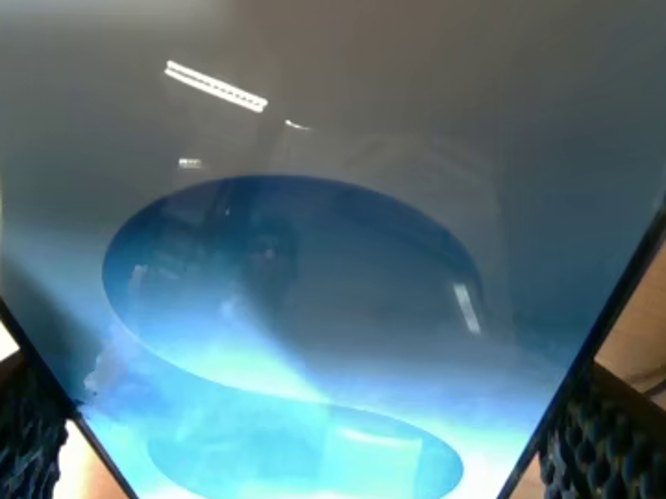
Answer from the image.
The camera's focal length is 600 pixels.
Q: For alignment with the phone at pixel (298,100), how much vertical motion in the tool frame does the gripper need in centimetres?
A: Looking through the wrist camera, the vertical separation between the gripper's forward line and the phone at pixel (298,100) is 5 centimeters up.
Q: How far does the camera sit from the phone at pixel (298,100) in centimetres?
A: The phone at pixel (298,100) is at a depth of 6 centimeters.
